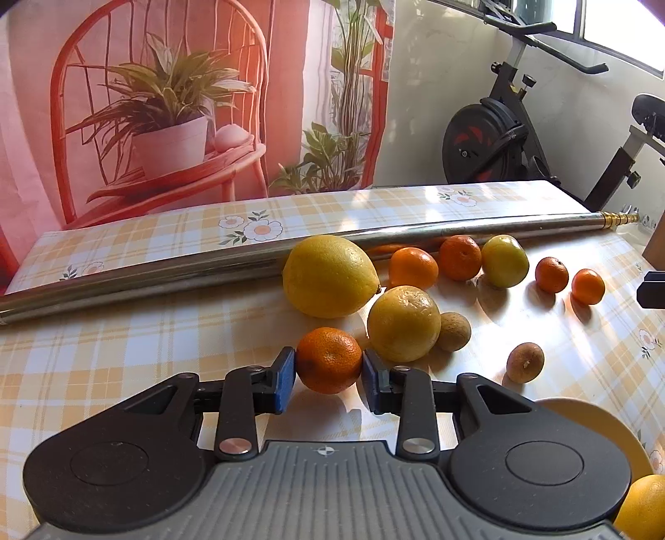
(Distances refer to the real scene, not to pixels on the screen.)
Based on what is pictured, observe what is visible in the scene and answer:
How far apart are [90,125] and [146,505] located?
482 mm

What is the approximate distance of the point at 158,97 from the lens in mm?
366

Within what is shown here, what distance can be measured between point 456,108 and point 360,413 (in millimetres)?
1561

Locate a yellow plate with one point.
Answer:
(612, 428)

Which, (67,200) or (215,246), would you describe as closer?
(215,246)

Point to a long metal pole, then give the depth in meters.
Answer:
(208, 270), 0.218 meters

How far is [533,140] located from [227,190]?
102.7 centimetres

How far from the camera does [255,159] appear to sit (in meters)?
0.605

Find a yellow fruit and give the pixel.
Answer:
[644,507]

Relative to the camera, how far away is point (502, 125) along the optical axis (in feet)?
3.082

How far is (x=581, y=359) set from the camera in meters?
0.190

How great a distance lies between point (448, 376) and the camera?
18.5 cm

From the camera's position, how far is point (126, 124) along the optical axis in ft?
1.149

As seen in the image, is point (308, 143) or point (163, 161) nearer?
point (163, 161)

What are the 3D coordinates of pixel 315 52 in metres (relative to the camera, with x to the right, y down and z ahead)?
(-0.025, -0.512, 0.556)

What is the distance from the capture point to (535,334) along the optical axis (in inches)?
8.35

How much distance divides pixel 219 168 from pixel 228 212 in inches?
10.31

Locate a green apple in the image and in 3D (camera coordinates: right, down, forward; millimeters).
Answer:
[504,261], at (148, -17, 230)

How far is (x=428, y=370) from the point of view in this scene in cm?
18.9

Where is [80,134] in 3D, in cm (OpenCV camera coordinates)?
(-34.9, -20.8, 29.8)

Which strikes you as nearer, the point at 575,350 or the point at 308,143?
the point at 575,350

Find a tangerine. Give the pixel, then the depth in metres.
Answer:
[329, 359], 0.140 metres
